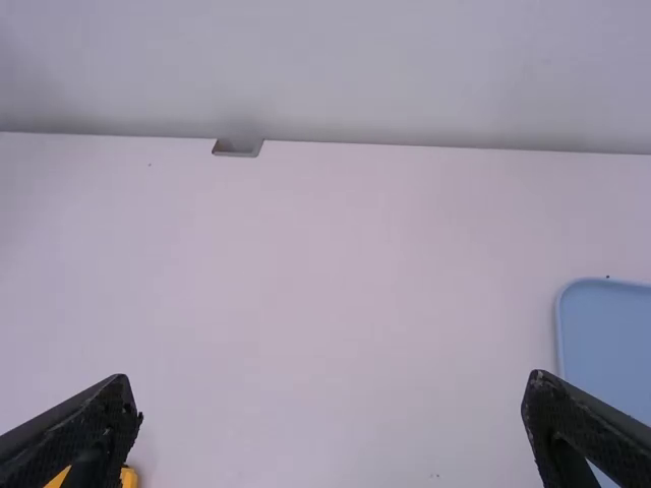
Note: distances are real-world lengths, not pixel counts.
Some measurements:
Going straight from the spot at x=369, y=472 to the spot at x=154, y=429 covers 183 mm.
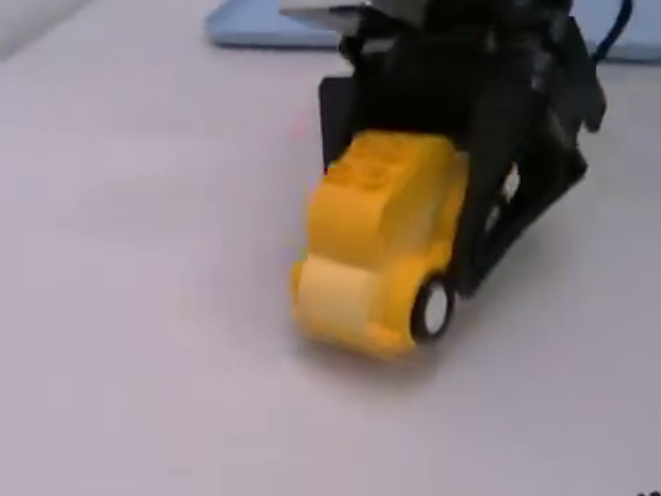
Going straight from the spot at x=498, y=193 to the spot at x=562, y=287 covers 77 mm.
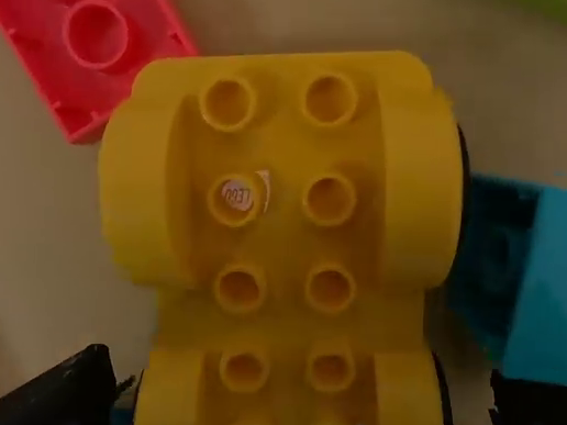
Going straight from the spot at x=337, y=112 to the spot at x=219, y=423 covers 63 mm.
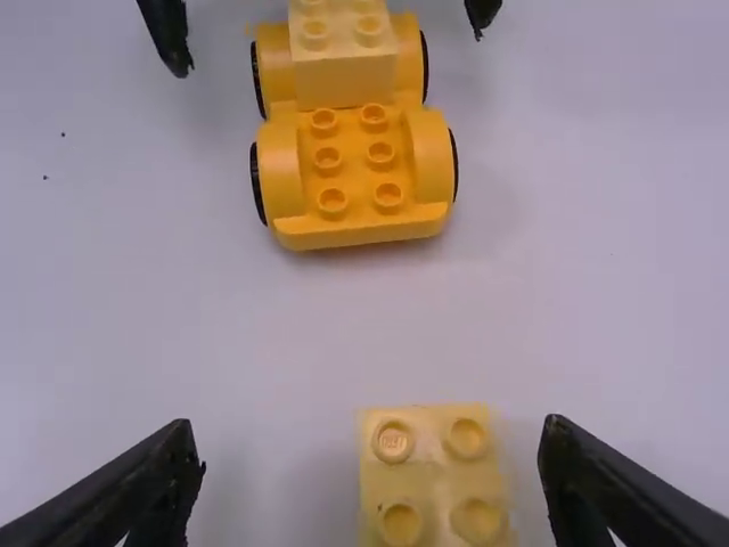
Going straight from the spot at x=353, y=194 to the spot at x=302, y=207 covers 16 mm.
